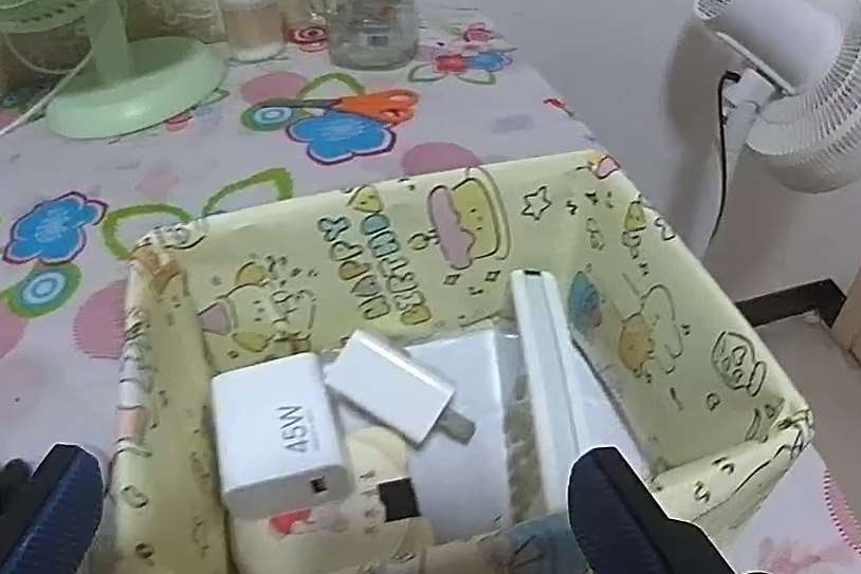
To slide the white fan at (835, 86) until it touches the smaller white adapter at (370, 372), which way, right or left, must the white fan at (835, 86) be pushed as seen in the image?
left

Viewing this photo upside down, on which side of the white fan at (835, 86) does the smaller white adapter at (370, 372) appear: left or right?
right

If you crop this photo from the top edge downward, is the smaller white adapter at (370, 372) the last of the two to be cut away, compared with the white fan at (835, 86)?
yes

If the photo is revealed on screen with an upward wipe, which of the smaller white adapter at (370, 372) or the white fan at (835, 86) shows up first?
the smaller white adapter

